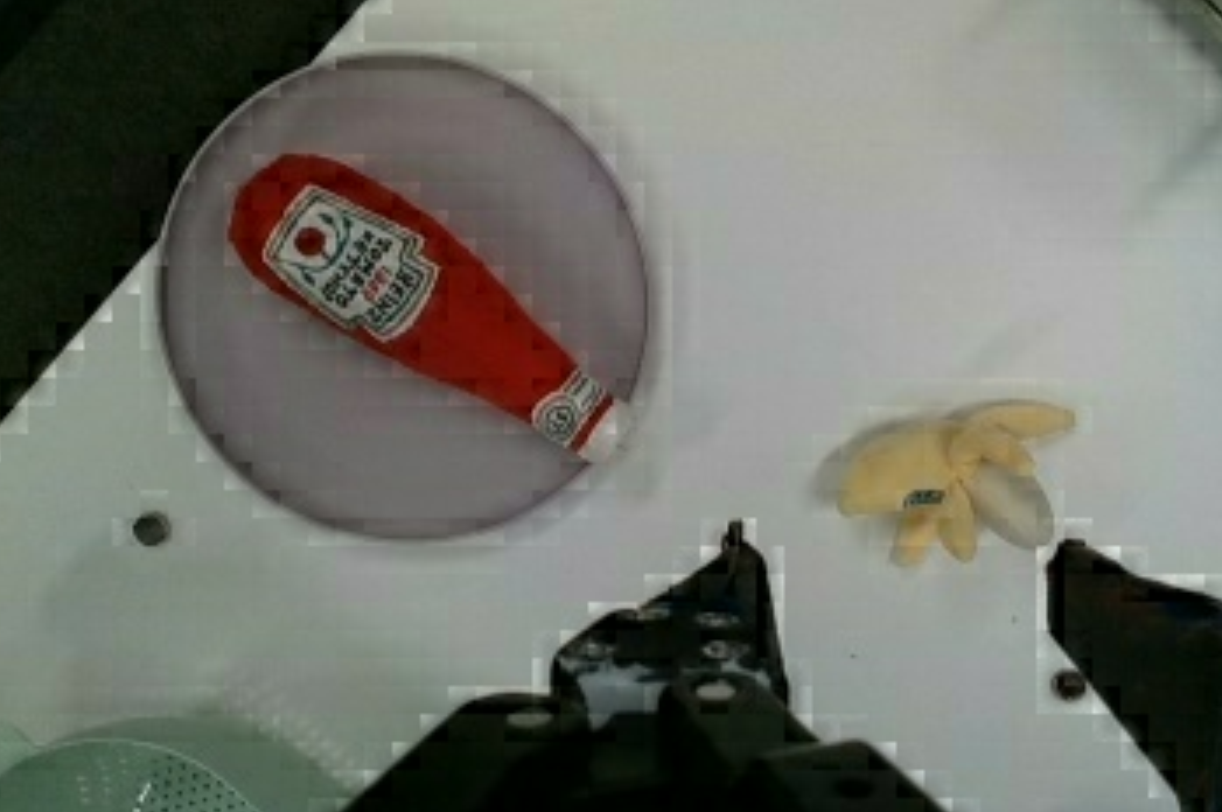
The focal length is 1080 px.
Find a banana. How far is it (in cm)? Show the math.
Pixel: (957, 477)
Edges: (939, 415), (970, 558)
Span in pixels = √((970 − 939)² + (558 − 415)²) = 146 px
Physical span ≈ 7.8 cm
Distance = focal length × physical span / span in pixels = 1080 × 7.8 / 146 = 57.7 cm
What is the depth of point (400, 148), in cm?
54.5
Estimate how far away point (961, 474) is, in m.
0.572
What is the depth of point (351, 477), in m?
0.558
